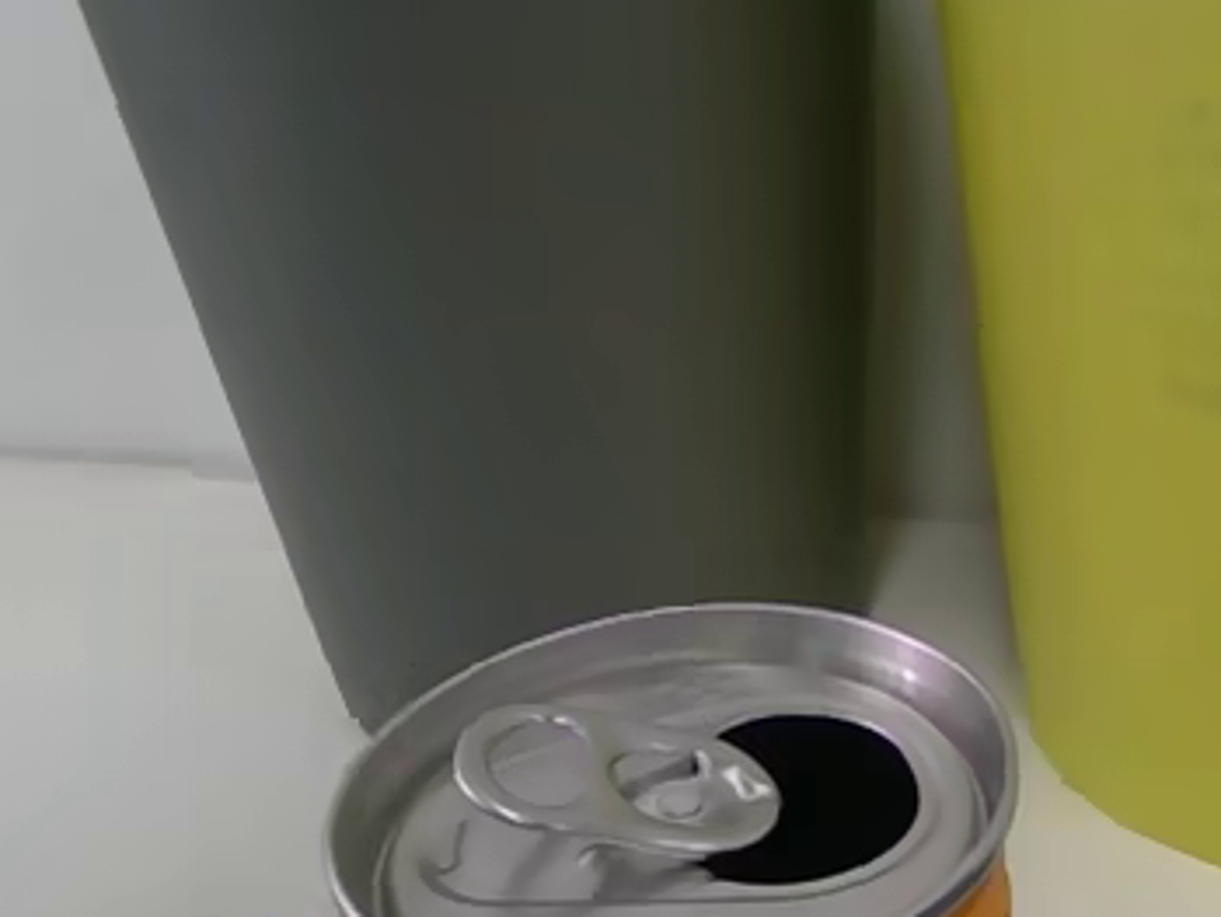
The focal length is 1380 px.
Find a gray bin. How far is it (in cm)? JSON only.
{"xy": [511, 183], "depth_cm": 27.5}
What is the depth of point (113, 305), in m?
0.56
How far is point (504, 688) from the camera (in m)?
0.12
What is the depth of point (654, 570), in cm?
32.5
